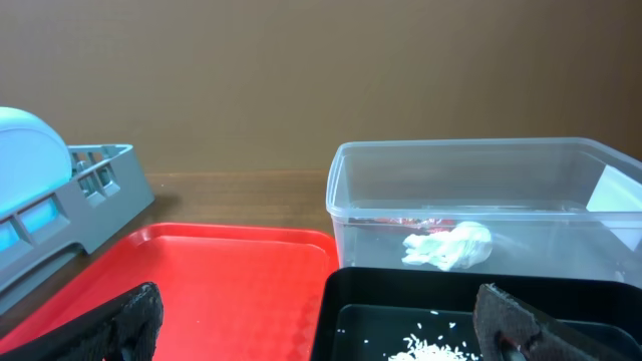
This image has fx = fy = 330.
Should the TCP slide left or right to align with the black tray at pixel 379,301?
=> right
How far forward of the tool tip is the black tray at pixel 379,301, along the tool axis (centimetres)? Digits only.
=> 17
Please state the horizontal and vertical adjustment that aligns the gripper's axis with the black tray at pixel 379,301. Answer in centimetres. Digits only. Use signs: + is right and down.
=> (6, 17)
